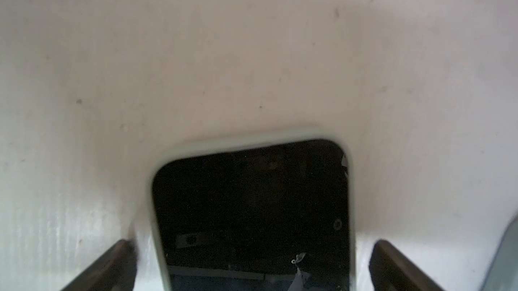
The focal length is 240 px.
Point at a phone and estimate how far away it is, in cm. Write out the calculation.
Pixel: (253, 220)
Opposite edges: (156, 243), (352, 230)
Span in pixels = √((352 − 156)² + (243 − 230)²) = 196 px
Actual span ≈ 7.6 cm
Depth = focal length × actual span / span in pixels = 240 × 7.6 / 196 = 9.3 cm
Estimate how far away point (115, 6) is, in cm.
8.0
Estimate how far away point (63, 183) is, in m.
0.089
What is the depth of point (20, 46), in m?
0.079
